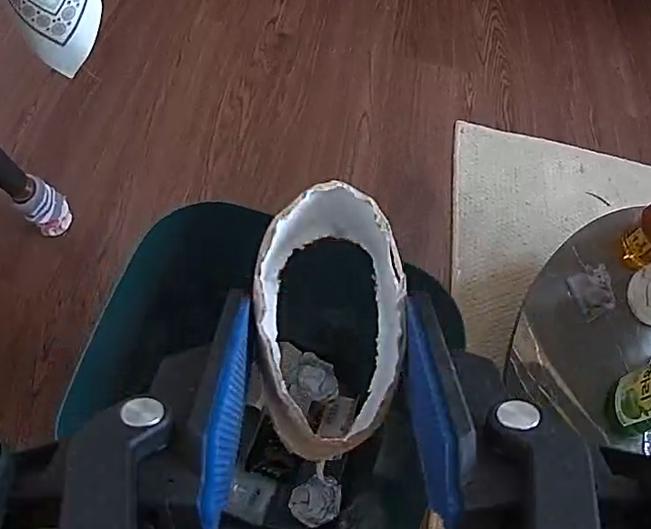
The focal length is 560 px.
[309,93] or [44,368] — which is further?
[309,93]

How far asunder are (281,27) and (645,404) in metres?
0.732

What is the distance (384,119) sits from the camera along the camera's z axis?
770mm

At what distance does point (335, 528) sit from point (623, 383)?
30.3 centimetres

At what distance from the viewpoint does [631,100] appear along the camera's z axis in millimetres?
859

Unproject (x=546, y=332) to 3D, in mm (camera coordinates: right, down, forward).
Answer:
(215, 72, 517)

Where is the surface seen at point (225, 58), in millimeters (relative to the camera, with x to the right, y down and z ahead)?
(-152, -305, 786)

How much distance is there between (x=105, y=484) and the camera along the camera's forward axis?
0.066m

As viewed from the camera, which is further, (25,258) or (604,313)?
(25,258)

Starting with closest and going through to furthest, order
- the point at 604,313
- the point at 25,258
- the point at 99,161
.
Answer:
the point at 604,313 → the point at 25,258 → the point at 99,161

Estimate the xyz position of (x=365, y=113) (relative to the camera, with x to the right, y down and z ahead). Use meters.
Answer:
(0.058, -0.214, 0.772)

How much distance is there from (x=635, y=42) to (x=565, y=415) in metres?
0.837

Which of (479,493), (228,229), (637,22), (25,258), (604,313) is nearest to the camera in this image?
(479,493)

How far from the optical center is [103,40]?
0.774 m

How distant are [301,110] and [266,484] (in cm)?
49.4

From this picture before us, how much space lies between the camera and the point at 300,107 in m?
0.762

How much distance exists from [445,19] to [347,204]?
2.821 ft

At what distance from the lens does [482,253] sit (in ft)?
2.280

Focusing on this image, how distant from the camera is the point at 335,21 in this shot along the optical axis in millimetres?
846

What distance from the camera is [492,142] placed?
2.537ft

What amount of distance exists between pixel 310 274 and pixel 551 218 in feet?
1.472

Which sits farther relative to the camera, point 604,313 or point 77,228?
point 77,228

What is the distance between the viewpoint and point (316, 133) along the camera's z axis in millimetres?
747
